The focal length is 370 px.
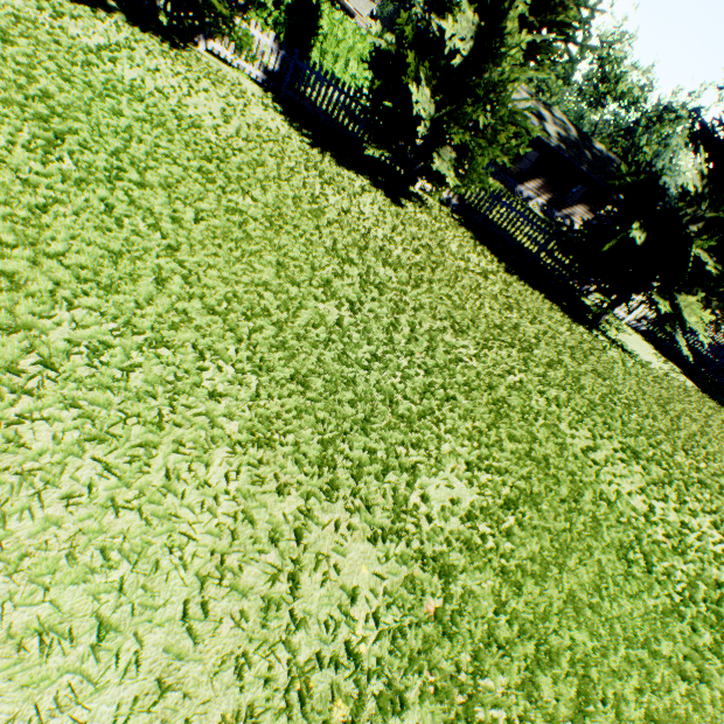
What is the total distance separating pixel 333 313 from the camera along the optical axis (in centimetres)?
465

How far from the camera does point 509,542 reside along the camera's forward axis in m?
3.42

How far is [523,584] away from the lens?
3.08 meters

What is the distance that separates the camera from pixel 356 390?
3772 mm

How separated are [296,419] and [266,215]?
366cm

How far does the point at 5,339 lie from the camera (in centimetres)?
240

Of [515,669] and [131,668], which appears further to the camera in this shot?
[515,669]

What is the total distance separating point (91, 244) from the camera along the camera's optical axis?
3381mm

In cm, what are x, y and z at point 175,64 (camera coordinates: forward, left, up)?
(858, 422, 674)

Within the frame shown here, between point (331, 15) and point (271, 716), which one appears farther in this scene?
point (331, 15)

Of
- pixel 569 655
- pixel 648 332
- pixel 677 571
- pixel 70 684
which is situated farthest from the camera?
pixel 648 332

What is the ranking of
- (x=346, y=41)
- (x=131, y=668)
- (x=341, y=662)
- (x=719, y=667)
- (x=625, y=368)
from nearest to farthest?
1. (x=131, y=668)
2. (x=341, y=662)
3. (x=719, y=667)
4. (x=625, y=368)
5. (x=346, y=41)

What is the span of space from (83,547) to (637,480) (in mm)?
6821

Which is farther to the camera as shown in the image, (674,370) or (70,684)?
(674,370)

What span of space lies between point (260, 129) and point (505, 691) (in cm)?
988

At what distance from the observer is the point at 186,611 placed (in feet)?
6.28

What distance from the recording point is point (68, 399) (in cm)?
232

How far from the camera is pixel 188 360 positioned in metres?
3.03

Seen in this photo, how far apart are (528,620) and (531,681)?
1.28 feet

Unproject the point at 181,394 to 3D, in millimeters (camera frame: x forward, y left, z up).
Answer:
(2776, 1335, -238)

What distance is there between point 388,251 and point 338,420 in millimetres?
4460

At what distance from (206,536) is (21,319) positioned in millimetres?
1928

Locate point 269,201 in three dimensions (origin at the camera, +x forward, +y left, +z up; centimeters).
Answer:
(587, 145, 250)
